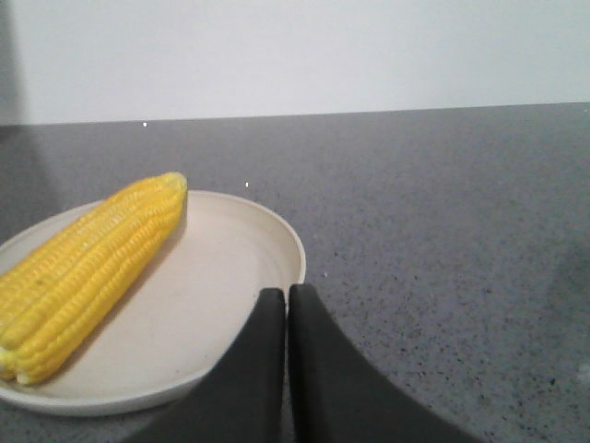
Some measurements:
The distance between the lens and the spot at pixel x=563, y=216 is 343 millimetres.
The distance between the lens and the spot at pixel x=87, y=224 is 260 millimetres.
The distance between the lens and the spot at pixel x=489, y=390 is 203 millimetres.
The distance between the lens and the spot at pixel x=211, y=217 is 322 millimetres.
